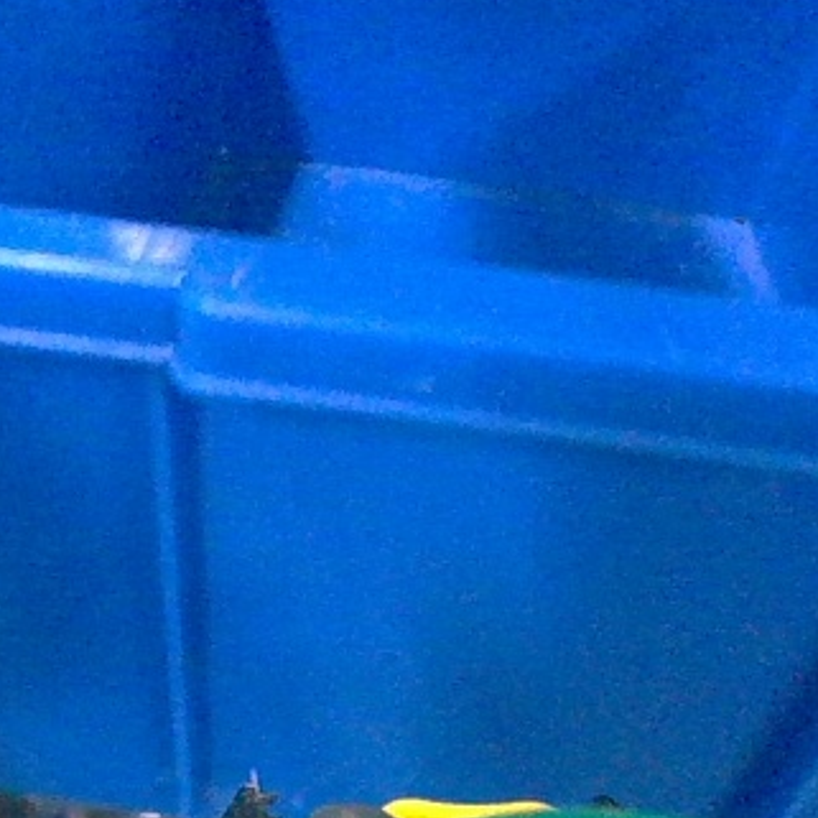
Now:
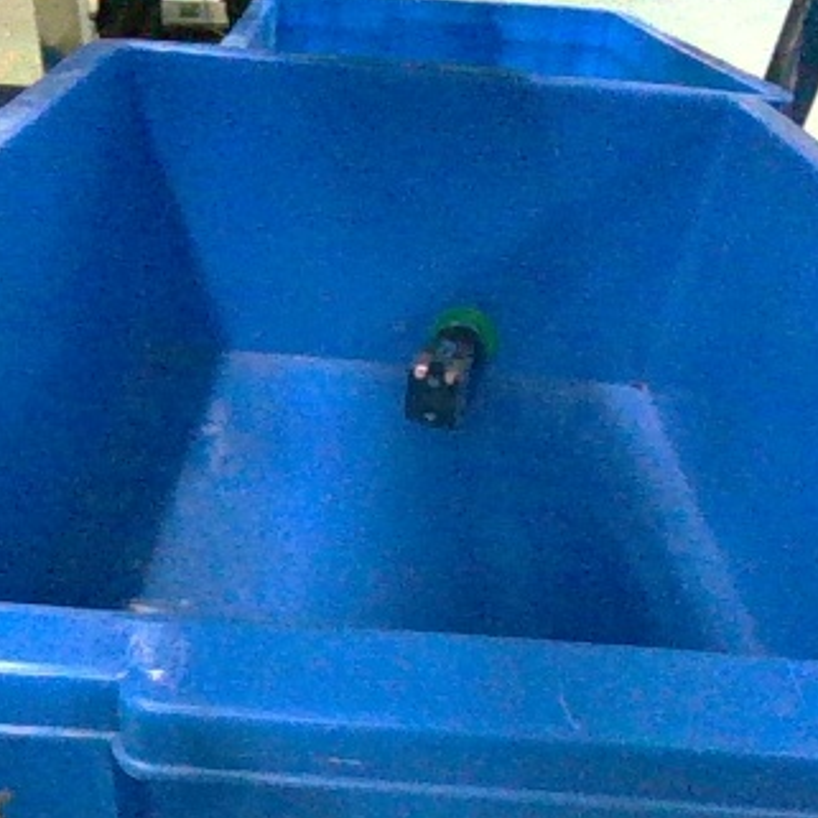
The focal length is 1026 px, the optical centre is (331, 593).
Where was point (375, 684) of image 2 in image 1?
[458, 304]
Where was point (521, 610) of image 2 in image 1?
hidden
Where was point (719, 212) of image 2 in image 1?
out of view
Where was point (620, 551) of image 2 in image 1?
hidden
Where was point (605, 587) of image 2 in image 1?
hidden
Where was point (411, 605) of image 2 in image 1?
hidden
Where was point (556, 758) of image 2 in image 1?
[654, 391]
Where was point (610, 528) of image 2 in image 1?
hidden
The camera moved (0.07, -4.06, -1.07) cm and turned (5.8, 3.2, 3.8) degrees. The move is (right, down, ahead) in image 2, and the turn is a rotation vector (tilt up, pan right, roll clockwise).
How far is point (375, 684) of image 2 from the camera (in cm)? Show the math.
In image 1: (458, 304)
Lens distortion: small
Without the rotation = (458, 304) rotated by (-5.8, -3.2, -3.8) degrees = (382, 409)
Parallax in y = 409 - 684 = -275 px
Pixels from centre = 409 - 593 = -184 px
Depth = (focal length × move down - pixels from centre × move ahead) / parallax = (1026 × (-4.06) - (-184) × (-1.07)) / (-275) = (-4165.56 - 196.88) / (-275) = -4362.44 / (-275) = 15.9 cm
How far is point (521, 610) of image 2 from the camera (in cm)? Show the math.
In image 1: hidden, so can't triangulate
Depth ≈ 45.9 cm
